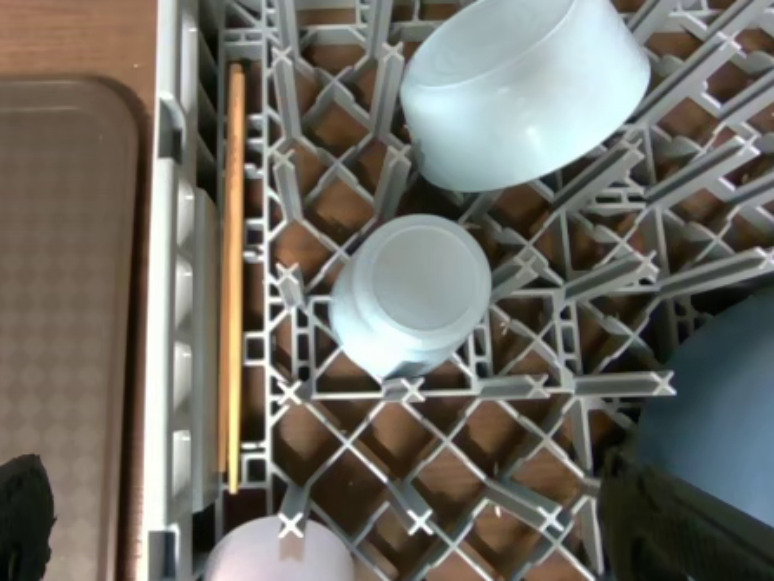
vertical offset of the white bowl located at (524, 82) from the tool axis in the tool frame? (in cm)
Up 5.5 centimetres
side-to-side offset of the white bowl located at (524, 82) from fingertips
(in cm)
Right 8.8 centimetres
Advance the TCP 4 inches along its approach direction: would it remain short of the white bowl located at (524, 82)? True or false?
True
